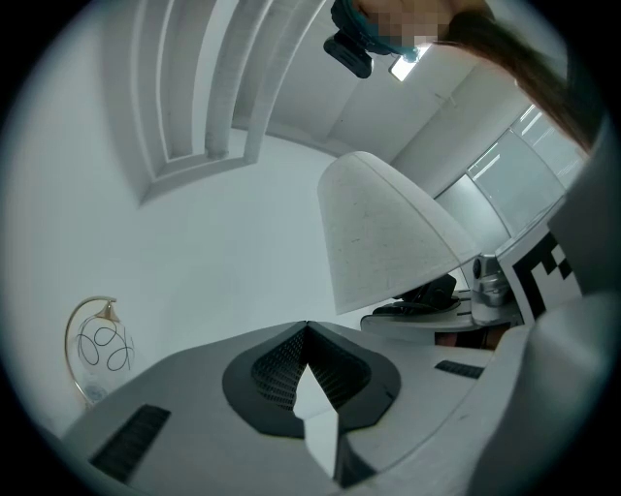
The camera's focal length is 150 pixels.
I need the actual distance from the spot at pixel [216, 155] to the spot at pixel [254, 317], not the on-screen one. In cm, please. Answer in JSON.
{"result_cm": 94.5}
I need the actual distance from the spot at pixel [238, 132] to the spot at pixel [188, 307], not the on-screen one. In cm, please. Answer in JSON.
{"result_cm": 141.7}
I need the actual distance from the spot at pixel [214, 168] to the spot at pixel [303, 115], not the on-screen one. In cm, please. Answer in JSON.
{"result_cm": 189.3}
